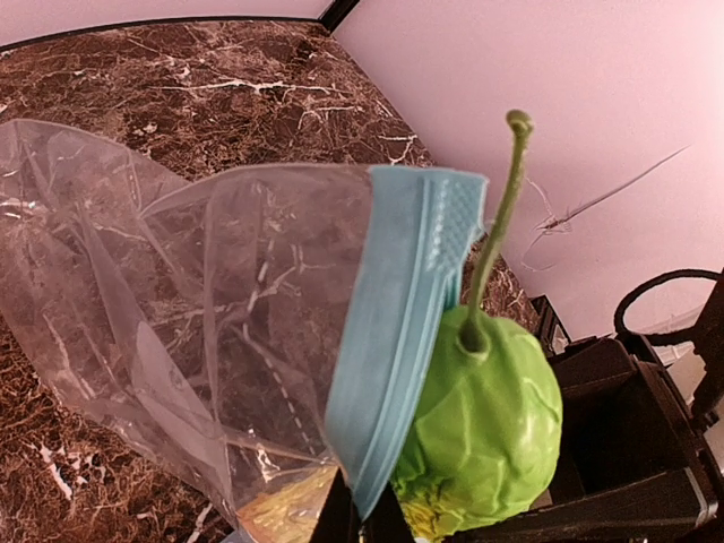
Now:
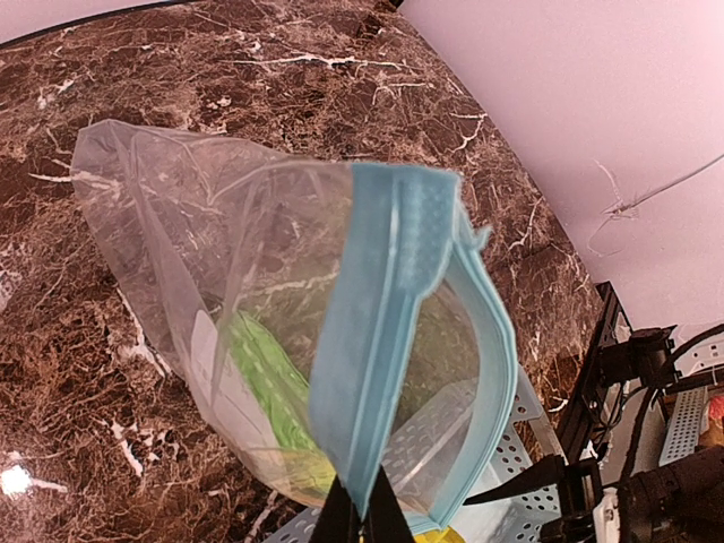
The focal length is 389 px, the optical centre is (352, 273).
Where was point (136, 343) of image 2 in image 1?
[61, 367]
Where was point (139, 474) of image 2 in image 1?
[69, 497]
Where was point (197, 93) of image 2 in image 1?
[124, 119]
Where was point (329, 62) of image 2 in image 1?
[257, 88]
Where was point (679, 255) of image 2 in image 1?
[614, 265]
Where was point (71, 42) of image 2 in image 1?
[7, 66]
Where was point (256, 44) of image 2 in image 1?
[185, 70]
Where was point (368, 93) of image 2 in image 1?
[294, 117]
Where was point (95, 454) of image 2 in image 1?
[26, 477]
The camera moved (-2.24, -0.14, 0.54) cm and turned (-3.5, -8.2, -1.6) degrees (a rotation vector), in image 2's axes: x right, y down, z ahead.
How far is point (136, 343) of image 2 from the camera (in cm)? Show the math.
Same point in image 1: (61, 367)
Lens distortion: too large to triangulate
Depth: about 23.6 cm
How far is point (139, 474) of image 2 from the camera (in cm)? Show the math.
Same point in image 1: (69, 497)
Lens distortion: too large to triangulate
Depth: about 20.6 cm
